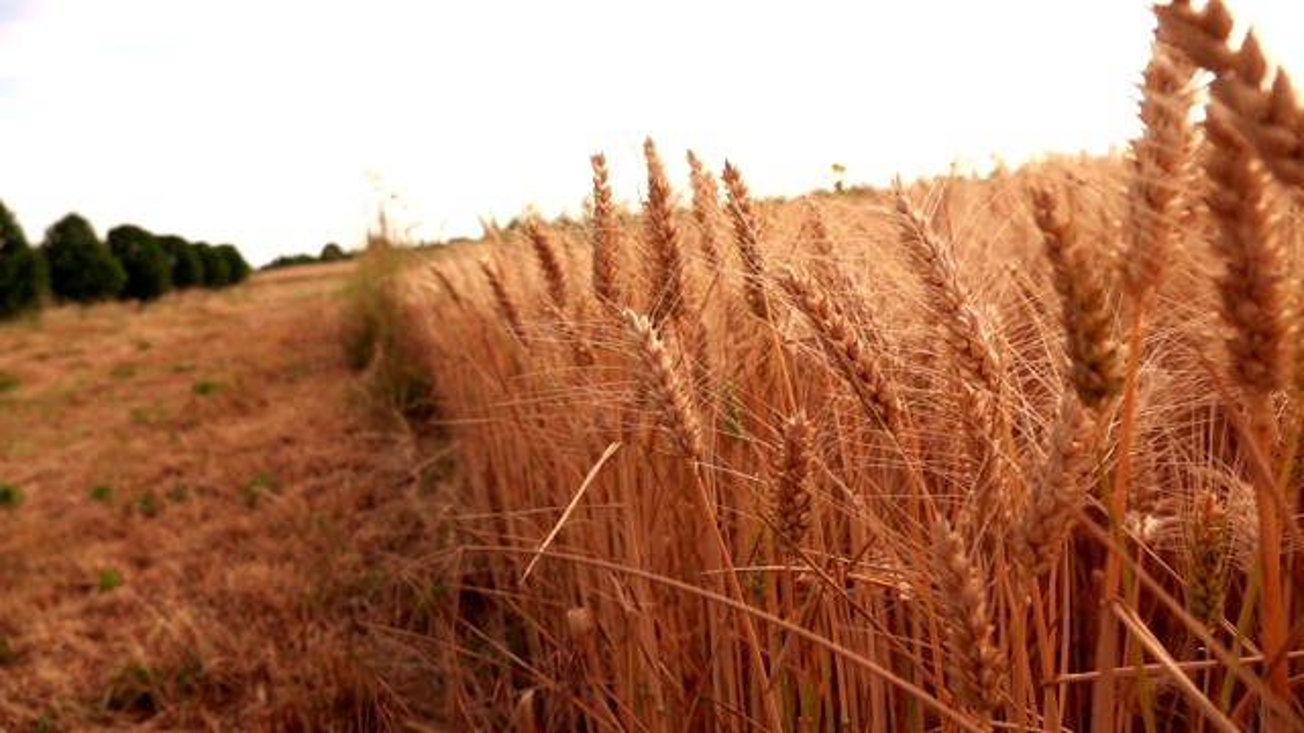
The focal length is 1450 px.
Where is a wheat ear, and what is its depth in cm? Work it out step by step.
Location: (1158, 167)
Opposite edges: (1142, 306), (1158, 29)
Size in pixels = √((1158 − 1142)² + (306 − 29)²) = 277 px
Actual size ≈ 8.5 cm
Distance from the camera = focal length × actual size / size in pixels = 1450 × 8.5 / 277 = 44.5 cm
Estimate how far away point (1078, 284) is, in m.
0.441
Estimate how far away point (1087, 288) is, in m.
0.440
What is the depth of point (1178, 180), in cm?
43.8
